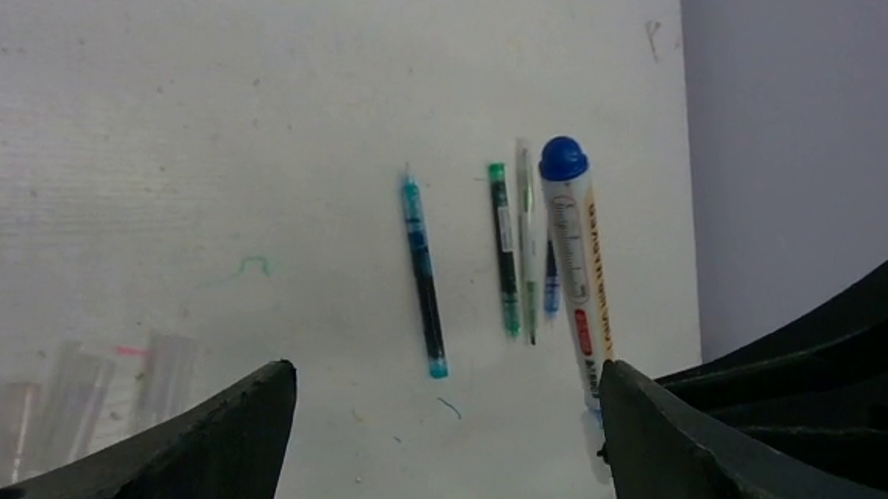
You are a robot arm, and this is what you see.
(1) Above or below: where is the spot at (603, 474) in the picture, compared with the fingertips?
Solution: Below.
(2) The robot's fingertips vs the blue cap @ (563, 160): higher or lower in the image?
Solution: Lower.
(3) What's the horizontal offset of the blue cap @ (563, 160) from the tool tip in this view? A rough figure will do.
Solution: Right: 25 mm.
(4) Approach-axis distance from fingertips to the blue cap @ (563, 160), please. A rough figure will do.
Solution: About 28 mm.
